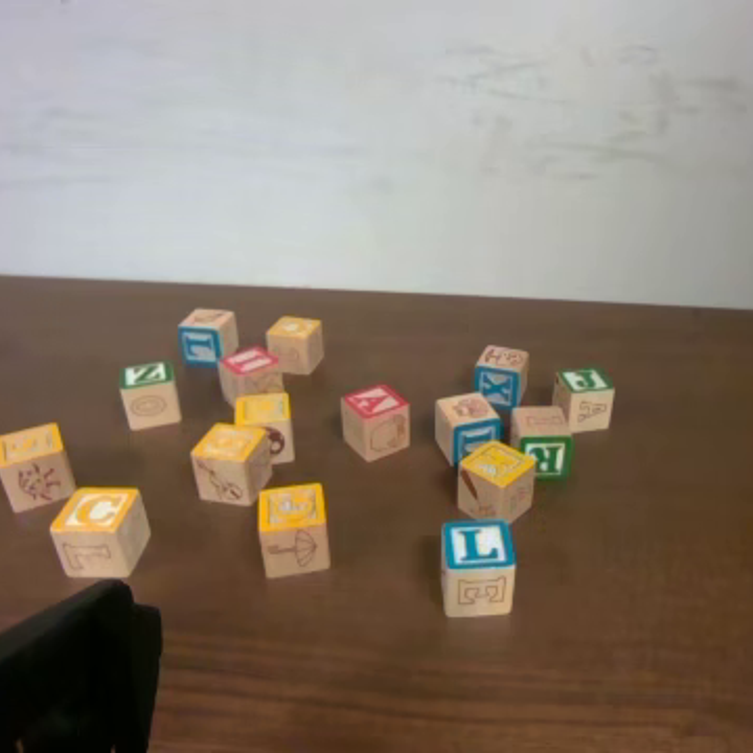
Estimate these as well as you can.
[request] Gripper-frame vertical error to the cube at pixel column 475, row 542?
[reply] Down: 12.6 centimeters
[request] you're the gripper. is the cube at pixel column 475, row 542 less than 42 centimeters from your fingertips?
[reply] Yep
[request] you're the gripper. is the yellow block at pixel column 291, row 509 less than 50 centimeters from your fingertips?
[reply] Yep
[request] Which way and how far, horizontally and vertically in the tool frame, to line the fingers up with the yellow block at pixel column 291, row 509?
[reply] Left: 8.8 centimeters, down: 12.2 centimeters
